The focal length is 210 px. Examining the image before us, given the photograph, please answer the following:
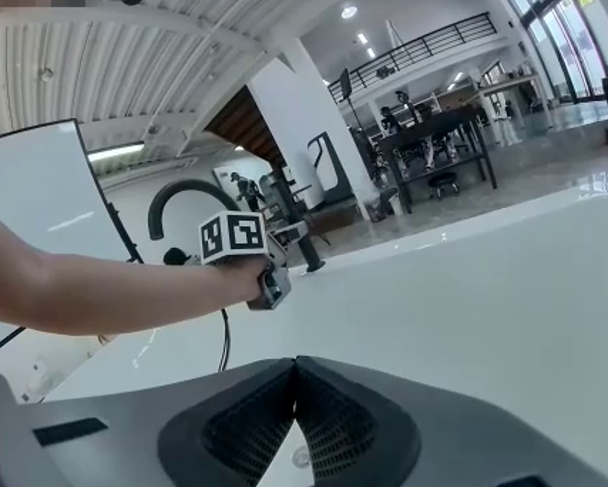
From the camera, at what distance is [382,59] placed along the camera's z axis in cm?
580.0

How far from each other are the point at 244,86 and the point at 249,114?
2.255 ft

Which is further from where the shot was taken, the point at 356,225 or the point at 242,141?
the point at 242,141

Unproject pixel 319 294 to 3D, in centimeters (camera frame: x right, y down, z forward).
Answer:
(3.3, 10.6, 44.6)

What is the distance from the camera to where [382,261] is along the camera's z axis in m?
0.370

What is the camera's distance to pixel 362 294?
403 millimetres

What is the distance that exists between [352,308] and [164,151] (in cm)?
515.8

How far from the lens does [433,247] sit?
325mm

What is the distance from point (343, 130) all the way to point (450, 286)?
2727mm

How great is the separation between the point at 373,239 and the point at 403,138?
108.8 centimetres

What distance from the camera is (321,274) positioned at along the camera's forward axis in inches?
17.10

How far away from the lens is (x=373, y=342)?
415mm

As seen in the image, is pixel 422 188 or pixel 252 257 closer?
pixel 252 257

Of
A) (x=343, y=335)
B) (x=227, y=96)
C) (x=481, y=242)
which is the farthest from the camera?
(x=227, y=96)

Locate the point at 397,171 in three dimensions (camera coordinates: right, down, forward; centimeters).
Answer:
(104.5, -80.1, 225.4)

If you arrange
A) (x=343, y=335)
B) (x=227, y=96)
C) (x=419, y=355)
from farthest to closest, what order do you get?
(x=227, y=96) > (x=343, y=335) > (x=419, y=355)

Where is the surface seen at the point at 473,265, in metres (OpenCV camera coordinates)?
(0.274, 0.034, 0.301)

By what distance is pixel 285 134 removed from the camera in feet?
10.625

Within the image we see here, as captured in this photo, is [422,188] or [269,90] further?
[269,90]

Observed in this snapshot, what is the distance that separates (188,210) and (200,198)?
39.9 centimetres

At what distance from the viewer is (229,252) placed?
0.918ft

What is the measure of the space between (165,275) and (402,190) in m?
2.507

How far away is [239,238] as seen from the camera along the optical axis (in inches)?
11.60
